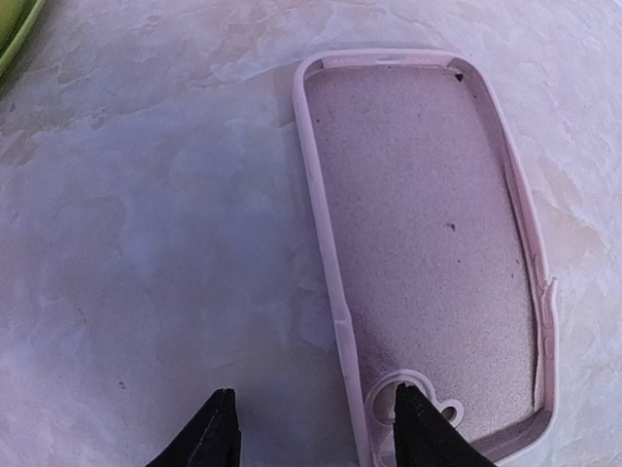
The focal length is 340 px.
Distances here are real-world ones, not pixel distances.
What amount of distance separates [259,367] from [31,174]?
0.118m

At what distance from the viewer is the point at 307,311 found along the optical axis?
0.341ft

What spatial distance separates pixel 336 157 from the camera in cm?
11.3

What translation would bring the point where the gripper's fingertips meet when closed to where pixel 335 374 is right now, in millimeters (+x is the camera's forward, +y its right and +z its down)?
(7, 6, -7)

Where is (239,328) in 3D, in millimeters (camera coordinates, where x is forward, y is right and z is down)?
(102, -22, 29)

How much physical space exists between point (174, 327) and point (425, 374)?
8.2cm

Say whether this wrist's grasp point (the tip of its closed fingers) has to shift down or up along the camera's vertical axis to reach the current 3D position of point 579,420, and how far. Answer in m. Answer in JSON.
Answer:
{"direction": "down", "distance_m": 0.030}

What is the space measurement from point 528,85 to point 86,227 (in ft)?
0.628

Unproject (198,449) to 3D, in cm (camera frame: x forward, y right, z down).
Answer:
(6.3, -2.5, 4.8)

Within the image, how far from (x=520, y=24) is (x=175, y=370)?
21.9 centimetres

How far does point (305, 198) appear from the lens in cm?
11.0

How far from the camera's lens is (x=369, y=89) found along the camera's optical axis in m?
0.118

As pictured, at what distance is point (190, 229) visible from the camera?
0.348 ft

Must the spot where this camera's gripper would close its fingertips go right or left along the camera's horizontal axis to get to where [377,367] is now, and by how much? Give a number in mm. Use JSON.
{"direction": "right", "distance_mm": 19}

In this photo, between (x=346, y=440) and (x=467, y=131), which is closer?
(x=346, y=440)

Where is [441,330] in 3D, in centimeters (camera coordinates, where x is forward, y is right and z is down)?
(10.5, 4.3, 3.2)

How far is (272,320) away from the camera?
103mm

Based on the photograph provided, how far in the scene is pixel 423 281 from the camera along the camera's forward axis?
0.353 ft

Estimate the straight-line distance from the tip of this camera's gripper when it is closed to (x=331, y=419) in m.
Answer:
0.011

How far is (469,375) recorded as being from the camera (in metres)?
0.103

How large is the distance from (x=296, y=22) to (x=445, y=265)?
0.360 feet

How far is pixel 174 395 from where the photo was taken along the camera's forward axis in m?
0.097

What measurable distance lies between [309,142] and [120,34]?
0.102 metres
